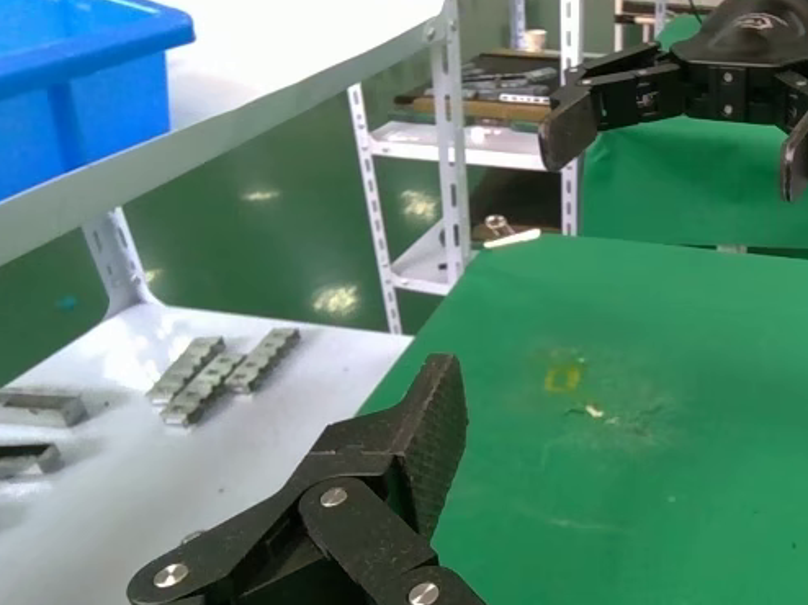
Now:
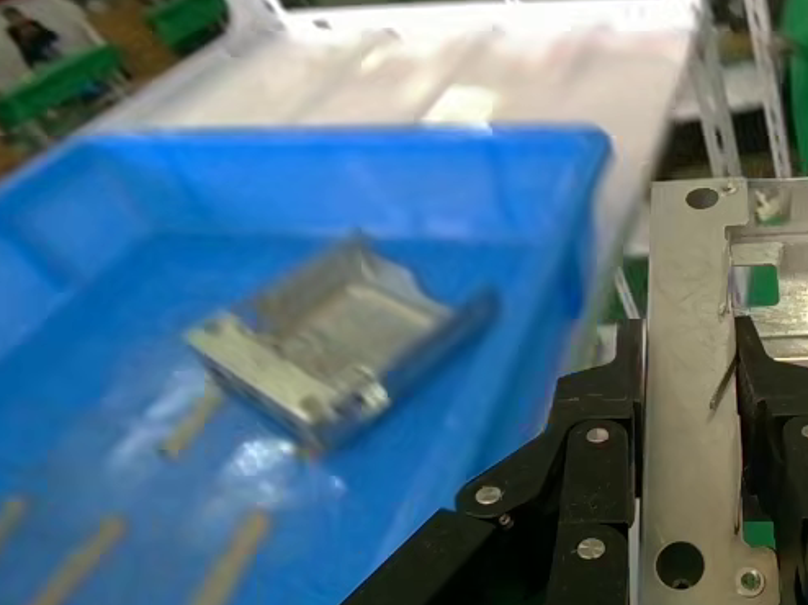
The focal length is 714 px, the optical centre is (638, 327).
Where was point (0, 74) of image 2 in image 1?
out of view
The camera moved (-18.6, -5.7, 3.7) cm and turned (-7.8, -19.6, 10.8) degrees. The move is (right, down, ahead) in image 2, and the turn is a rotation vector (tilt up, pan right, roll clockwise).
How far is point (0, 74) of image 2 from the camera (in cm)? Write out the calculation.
Match in image 1: out of view, so can't triangulate
Depth ≈ 304.2 cm
